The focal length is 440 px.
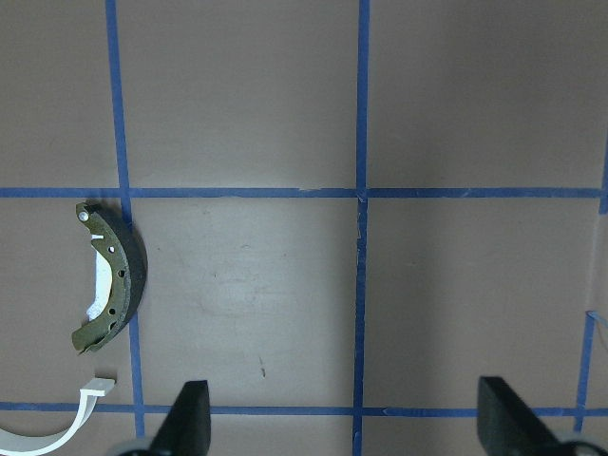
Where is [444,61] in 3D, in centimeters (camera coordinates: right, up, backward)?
(13.0, 16.0, -41.7)

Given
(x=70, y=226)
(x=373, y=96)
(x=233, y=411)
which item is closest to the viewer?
(x=373, y=96)

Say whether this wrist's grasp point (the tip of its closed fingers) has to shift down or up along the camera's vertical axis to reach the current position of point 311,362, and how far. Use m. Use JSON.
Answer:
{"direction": "down", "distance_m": 0.085}

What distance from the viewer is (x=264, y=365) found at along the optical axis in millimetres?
475

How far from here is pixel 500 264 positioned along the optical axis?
0.450 m

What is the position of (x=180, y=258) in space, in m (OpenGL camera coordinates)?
(-0.130, -0.030, -0.456)

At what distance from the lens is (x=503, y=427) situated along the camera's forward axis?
126 mm

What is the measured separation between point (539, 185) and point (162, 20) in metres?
0.398

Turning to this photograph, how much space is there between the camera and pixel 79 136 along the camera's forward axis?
437mm

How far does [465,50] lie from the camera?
0.415 m

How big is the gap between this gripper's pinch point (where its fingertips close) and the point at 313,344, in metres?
0.316

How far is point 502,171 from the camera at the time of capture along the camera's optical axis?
43.4cm

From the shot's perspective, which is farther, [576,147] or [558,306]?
[558,306]

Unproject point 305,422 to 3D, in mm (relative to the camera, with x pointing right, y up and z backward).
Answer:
(-1, -212, -485)

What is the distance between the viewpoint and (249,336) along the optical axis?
469mm

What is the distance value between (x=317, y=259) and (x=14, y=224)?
0.315m

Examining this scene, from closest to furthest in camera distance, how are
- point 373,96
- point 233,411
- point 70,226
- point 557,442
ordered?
point 557,442 → point 373,96 → point 70,226 → point 233,411

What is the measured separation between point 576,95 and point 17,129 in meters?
0.546

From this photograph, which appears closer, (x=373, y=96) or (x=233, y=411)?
(x=373, y=96)

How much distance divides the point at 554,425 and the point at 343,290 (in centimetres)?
27.7

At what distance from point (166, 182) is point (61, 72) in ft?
0.475

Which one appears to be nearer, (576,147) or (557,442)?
(557,442)

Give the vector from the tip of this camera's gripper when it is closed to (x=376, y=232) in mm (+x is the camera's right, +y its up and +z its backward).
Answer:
(59, 55, -287)

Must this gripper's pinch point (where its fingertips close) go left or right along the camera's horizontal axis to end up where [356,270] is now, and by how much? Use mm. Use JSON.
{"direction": "right", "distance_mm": 39}

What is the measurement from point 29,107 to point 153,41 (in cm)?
14.1

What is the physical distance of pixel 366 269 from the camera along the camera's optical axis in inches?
17.87

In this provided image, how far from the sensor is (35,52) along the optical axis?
0.424 metres
